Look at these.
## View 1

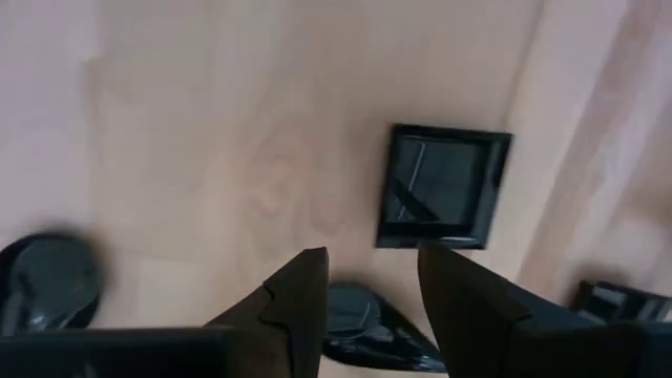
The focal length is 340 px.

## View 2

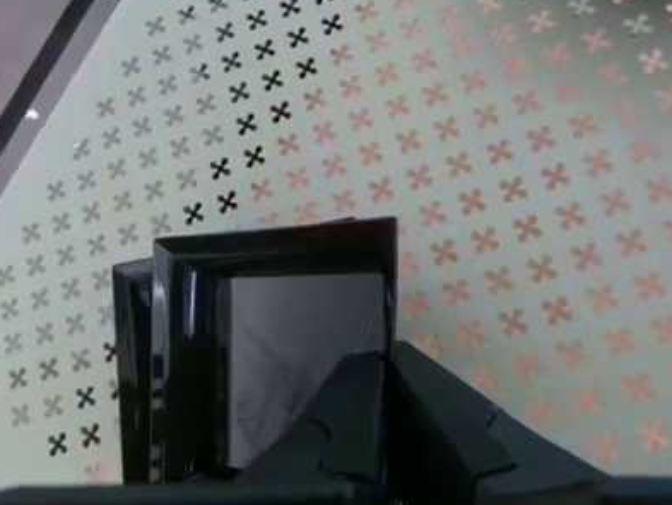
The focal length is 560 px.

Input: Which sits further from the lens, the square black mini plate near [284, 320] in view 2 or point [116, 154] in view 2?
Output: point [116, 154] in view 2
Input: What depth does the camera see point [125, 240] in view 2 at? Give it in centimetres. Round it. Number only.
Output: 17
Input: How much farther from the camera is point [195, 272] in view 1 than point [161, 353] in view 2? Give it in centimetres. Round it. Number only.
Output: 7
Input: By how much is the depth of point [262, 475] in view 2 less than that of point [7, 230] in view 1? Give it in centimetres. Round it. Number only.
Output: 10
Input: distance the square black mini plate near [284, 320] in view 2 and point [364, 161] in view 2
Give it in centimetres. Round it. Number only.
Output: 6
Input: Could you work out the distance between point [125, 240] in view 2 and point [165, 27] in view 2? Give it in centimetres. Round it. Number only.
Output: 7
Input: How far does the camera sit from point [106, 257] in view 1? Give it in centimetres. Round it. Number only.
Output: 17
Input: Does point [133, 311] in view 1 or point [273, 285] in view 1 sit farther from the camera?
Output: point [133, 311] in view 1
